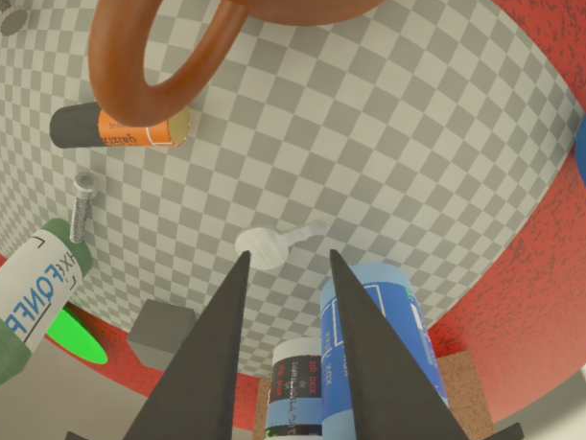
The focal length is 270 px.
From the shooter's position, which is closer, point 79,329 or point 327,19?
point 327,19

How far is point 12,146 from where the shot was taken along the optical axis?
0.345 ft

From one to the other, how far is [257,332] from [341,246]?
0.095 meters

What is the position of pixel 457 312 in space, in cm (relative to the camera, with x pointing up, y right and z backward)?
(-6.9, 12.2, -16.4)

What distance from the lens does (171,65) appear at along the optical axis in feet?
0.291

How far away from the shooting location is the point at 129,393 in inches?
14.19

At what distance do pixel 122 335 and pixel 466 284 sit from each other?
11.84 inches

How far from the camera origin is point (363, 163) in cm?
10.9

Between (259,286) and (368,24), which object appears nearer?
(368,24)

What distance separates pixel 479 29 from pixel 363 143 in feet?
0.247

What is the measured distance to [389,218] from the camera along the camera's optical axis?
12.2 cm

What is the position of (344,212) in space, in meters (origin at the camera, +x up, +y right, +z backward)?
(0.004, 0.024, -0.122)

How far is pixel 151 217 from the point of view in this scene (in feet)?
0.425

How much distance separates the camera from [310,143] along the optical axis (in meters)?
0.105

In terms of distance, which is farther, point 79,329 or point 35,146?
point 79,329

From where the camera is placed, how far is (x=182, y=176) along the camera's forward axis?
116mm

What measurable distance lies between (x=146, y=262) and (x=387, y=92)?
16.1 cm
